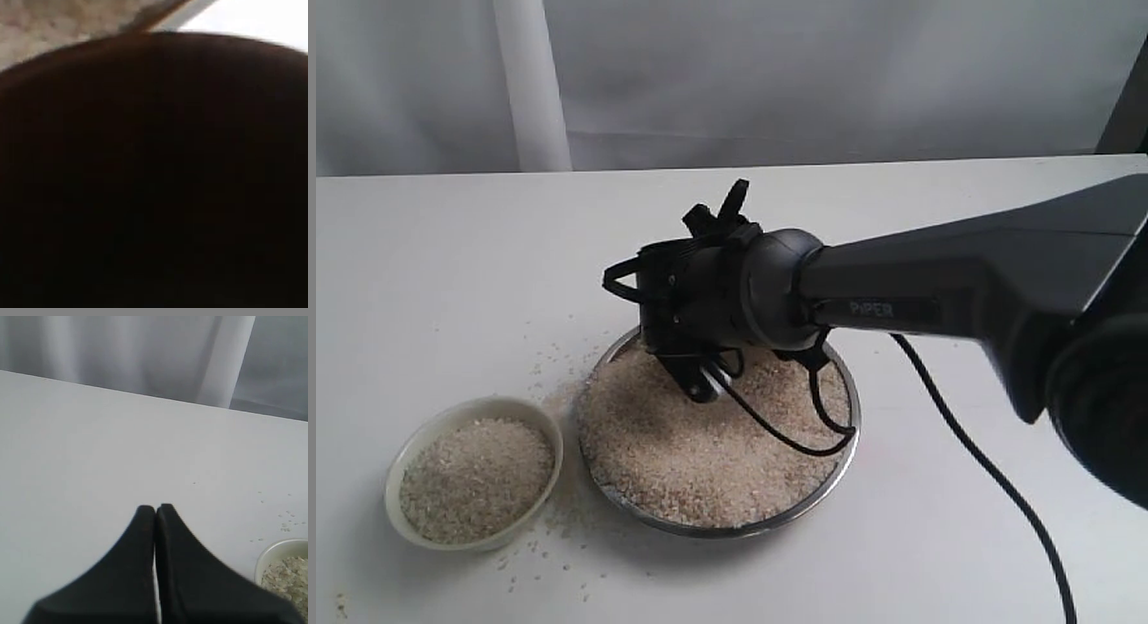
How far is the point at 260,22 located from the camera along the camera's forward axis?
238 millimetres

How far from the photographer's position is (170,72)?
108 mm

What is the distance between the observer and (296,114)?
0.345ft

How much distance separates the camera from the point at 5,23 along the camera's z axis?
4.22 inches

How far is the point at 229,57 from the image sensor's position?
106 mm

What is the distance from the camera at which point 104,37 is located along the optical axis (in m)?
0.11

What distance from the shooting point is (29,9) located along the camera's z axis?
0.11 m

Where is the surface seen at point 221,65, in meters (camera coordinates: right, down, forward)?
(0.012, -0.015, 0.107)

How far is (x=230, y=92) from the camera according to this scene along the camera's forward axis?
108 mm

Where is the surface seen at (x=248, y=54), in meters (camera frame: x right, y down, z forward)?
(0.016, -0.017, 0.105)

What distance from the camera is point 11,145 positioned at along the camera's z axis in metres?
0.10

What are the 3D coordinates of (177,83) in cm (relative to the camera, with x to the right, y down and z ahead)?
(0.4, -1.2, 10.9)
